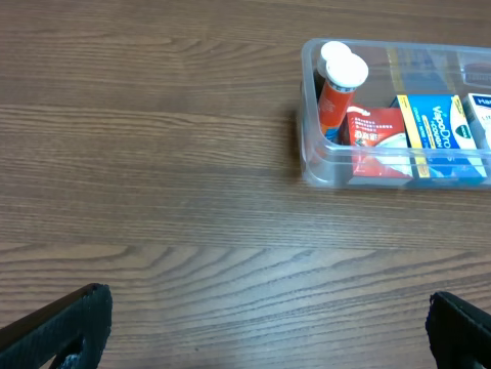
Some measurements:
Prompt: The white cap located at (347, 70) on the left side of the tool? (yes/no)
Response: no

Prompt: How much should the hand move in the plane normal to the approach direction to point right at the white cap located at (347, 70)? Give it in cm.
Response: right by 6.3, then up by 3.8

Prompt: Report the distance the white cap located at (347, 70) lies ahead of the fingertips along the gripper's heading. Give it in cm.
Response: 20.9

